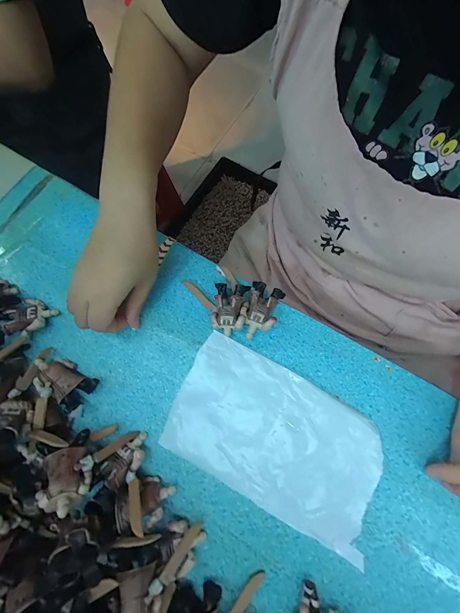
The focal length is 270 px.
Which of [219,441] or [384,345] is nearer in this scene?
[219,441]

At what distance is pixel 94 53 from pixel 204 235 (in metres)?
0.604

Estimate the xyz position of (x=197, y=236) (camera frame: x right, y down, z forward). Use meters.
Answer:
(-0.132, -0.282, 1.073)

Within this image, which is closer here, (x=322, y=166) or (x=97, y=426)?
(x=322, y=166)

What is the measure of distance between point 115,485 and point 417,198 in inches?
12.68

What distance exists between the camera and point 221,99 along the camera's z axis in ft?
3.753

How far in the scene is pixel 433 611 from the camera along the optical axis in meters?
0.217

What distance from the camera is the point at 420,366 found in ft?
1.286

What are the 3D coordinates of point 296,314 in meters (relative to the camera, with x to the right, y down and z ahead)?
(0.073, 0.008, 0.289)

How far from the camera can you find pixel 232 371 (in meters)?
0.274

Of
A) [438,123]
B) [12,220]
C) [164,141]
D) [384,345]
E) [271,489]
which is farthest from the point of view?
[384,345]

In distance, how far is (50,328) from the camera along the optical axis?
0.286m

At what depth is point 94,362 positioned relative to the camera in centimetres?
27.7

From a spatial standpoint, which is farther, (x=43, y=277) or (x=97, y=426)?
(x=43, y=277)

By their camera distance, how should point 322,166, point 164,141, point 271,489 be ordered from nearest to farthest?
point 322,166 < point 271,489 < point 164,141

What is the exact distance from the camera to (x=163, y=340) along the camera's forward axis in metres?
0.283

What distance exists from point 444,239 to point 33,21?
54.8 cm

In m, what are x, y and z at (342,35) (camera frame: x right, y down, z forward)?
(0.072, -0.173, 0.170)

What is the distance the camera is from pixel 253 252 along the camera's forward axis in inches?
16.99

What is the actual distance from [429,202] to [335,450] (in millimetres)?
223

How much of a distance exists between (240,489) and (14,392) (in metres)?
0.228

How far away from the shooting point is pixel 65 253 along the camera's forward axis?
0.309m

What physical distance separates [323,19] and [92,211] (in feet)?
0.918
